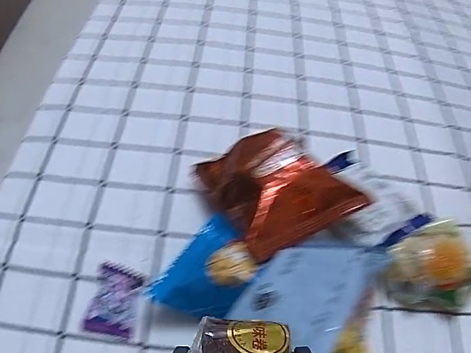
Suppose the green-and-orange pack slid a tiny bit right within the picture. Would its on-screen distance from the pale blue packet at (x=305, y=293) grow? yes
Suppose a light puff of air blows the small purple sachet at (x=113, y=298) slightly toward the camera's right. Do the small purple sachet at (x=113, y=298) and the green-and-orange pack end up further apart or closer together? closer together
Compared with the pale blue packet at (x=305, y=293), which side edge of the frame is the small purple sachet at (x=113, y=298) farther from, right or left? right
